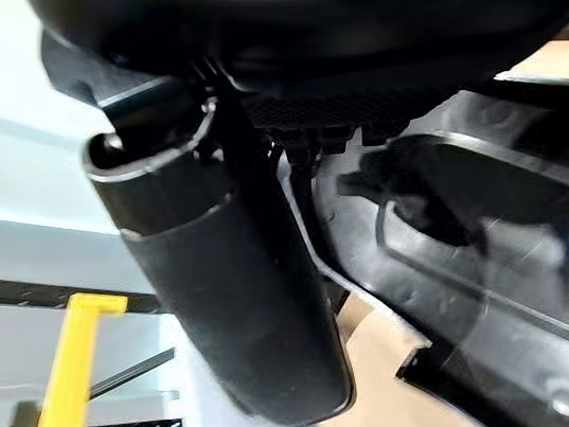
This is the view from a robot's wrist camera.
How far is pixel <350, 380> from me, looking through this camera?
8.5 cm.
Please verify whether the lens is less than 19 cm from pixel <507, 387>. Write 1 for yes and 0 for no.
1
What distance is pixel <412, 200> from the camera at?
17.7 cm.
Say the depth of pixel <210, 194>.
5.7 cm.
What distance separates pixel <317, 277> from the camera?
7.7 cm.
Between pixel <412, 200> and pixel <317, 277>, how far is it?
12.1 cm.
